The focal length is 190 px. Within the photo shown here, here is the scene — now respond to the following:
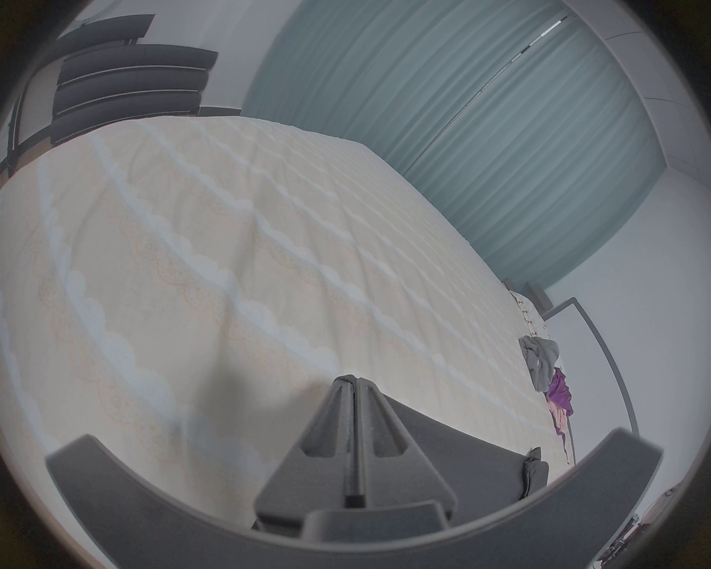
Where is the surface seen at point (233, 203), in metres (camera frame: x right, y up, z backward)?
(-0.118, 0.079, -0.160)

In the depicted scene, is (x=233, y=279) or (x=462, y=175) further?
(x=462, y=175)

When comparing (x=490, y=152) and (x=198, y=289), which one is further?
(x=490, y=152)

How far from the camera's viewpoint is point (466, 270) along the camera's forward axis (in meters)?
0.568

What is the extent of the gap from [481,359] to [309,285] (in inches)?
12.26

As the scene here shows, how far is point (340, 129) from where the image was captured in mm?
1218

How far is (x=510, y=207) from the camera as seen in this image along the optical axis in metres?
1.154

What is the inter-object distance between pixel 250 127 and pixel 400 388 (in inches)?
19.30

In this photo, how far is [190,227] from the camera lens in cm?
12.0

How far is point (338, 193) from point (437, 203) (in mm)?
1292

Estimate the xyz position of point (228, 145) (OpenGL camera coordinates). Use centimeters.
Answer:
(-18.3, 20.3, -20.9)

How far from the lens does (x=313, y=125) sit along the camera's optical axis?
1249 mm

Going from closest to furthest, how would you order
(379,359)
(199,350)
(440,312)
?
1. (199,350)
2. (379,359)
3. (440,312)

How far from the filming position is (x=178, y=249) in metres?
0.105

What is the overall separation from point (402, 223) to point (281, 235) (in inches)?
12.52

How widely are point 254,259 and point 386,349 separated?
0.139 metres

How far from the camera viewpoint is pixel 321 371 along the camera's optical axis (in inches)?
4.89

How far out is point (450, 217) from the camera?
4.432 feet

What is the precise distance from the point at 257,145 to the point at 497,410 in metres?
0.585

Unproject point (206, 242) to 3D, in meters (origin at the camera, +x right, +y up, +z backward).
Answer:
(-0.113, 0.032, -0.122)

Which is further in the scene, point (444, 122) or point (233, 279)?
point (444, 122)

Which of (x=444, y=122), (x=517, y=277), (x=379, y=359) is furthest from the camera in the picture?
(x=517, y=277)

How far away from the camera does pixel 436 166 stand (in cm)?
118.2
